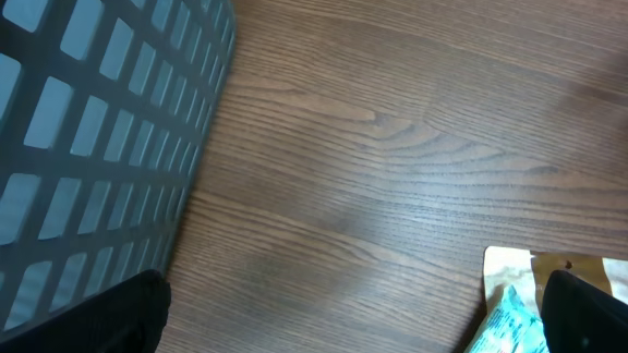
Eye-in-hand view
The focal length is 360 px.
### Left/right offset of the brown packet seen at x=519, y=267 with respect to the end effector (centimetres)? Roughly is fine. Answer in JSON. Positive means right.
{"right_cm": 16}

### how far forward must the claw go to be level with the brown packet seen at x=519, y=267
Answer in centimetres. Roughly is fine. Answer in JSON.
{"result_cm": 19}

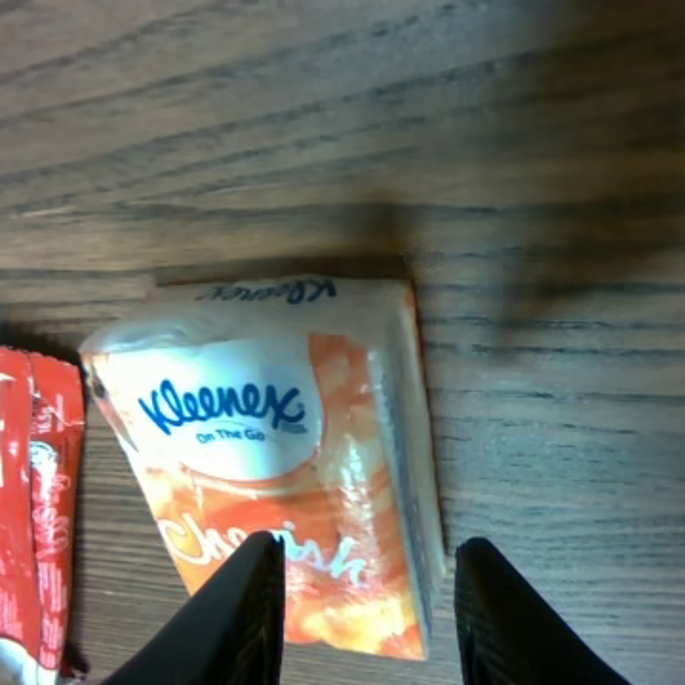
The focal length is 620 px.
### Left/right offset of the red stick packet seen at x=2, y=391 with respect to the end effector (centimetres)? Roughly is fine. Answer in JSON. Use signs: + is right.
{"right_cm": -8}

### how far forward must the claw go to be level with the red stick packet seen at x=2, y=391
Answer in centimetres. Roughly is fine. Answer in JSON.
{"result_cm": 4}

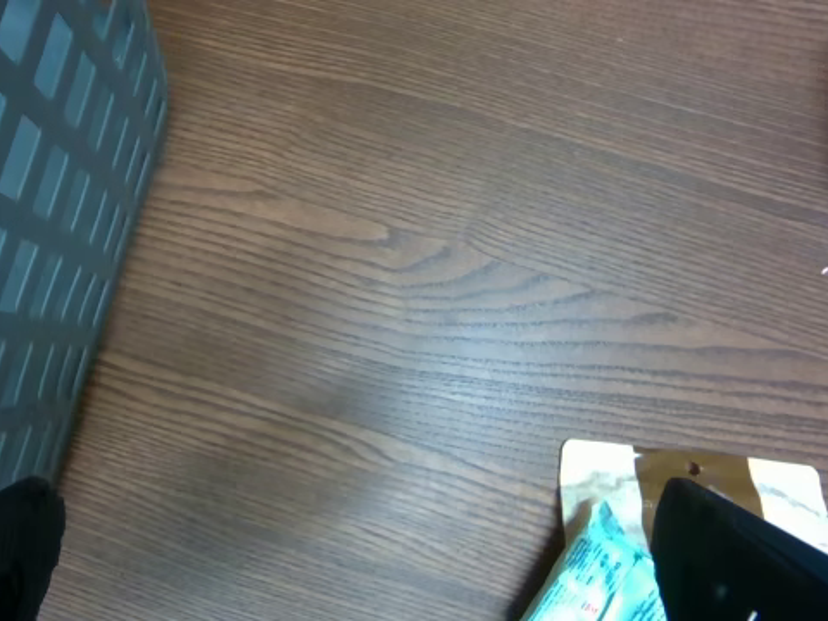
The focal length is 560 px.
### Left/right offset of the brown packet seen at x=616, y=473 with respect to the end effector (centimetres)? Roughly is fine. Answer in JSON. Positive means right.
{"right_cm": 16}

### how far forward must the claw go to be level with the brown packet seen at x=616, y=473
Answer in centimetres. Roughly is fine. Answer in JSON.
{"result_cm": 19}

